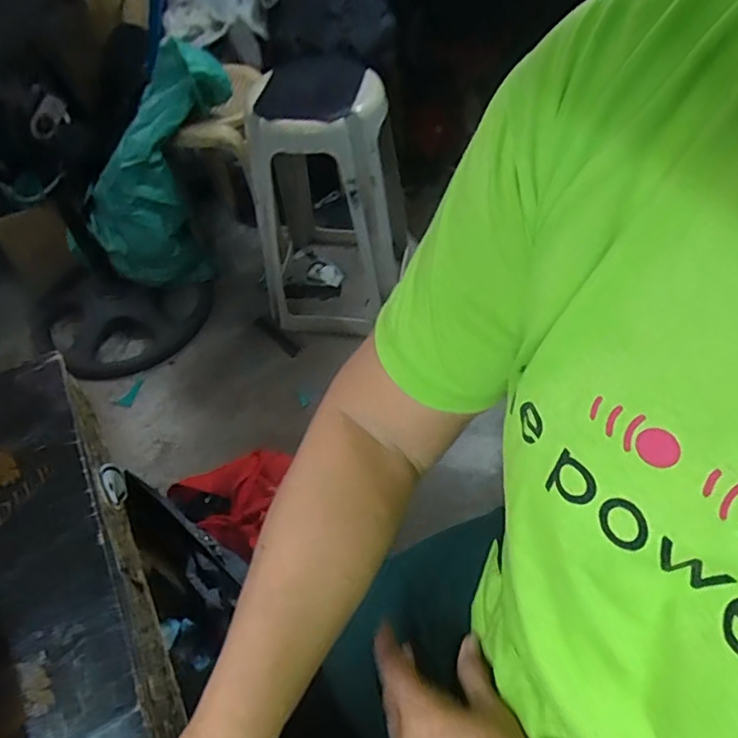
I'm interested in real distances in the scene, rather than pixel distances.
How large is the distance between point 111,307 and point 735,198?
4.973 ft

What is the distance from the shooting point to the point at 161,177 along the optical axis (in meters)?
1.274

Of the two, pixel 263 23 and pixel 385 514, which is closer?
pixel 385 514

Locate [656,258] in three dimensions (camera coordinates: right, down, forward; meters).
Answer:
(0.102, -0.039, 0.196)

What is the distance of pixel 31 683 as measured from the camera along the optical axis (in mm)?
332

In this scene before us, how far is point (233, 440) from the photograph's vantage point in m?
1.313

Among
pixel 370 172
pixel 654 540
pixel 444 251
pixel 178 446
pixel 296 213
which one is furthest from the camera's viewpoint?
pixel 296 213

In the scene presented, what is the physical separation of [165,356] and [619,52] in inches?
55.91

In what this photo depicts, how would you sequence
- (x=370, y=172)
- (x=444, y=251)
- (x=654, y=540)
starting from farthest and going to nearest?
(x=370, y=172), (x=444, y=251), (x=654, y=540)

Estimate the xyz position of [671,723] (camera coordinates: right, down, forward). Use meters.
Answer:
(0.113, 0.132, 0.207)

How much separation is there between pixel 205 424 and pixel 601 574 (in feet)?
3.986

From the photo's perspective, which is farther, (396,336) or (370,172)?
(370,172)

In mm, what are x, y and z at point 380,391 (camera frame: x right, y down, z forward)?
(7, 15, 359)

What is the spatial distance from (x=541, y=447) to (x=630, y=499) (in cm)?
4.4

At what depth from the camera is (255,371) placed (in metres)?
1.406

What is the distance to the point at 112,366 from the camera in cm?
143.2

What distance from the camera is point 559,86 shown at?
22.1cm

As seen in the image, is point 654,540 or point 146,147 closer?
point 654,540

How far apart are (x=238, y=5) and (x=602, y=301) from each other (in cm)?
140.4

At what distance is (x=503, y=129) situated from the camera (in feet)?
0.797

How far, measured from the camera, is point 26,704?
1.069 ft

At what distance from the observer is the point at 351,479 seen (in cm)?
33.5

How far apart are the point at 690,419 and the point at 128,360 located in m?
1.455
